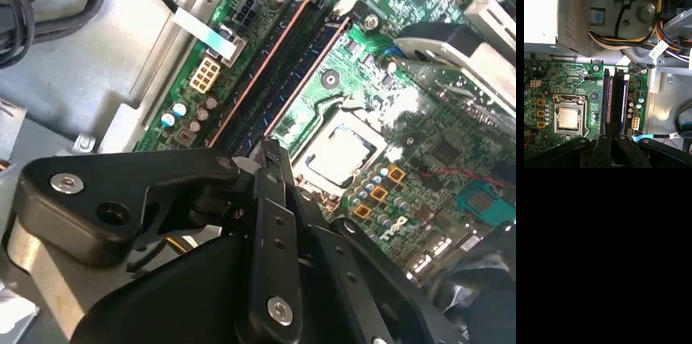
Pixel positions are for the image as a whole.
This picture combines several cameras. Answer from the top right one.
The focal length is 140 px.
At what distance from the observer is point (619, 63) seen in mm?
215

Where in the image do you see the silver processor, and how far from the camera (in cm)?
[568, 117], 21.3 cm

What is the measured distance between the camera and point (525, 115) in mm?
207

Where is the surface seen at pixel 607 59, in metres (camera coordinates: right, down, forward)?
(-0.001, -0.039, 0.217)

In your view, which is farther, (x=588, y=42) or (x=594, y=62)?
(x=594, y=62)

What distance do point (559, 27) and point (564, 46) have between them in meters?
0.015

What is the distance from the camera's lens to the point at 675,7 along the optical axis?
0.478 feet

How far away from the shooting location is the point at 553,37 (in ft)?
0.215

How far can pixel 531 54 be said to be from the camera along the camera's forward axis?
0.694 ft

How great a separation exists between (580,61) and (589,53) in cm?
1.9

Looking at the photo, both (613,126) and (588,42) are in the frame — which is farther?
(588,42)

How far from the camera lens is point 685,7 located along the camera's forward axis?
0.127 m

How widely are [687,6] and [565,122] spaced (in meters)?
0.208

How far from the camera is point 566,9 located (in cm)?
7.7

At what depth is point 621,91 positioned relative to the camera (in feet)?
0.653

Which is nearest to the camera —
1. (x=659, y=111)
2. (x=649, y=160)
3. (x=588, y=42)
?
(x=649, y=160)

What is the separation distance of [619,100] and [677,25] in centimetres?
11.5

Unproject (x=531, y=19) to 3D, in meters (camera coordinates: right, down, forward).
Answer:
(-0.036, -0.031, 0.064)
